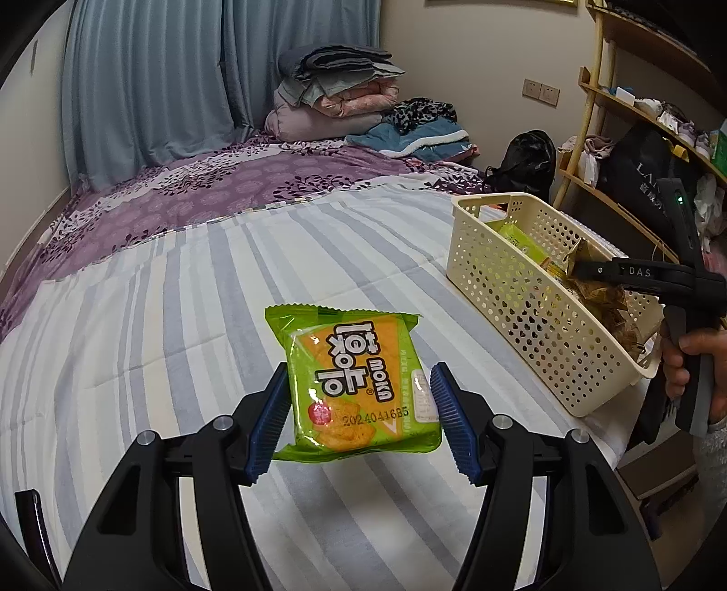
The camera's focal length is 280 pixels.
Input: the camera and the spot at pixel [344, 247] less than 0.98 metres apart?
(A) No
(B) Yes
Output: B
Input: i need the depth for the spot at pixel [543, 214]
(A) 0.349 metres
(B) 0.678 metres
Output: A
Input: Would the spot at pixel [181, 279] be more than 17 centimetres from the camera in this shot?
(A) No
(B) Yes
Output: B
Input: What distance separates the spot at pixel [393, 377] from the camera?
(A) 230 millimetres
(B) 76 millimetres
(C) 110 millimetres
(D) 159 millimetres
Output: C
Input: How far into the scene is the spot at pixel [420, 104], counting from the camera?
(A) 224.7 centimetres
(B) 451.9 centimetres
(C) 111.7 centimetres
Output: C
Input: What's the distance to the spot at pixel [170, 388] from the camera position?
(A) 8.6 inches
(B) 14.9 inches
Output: A
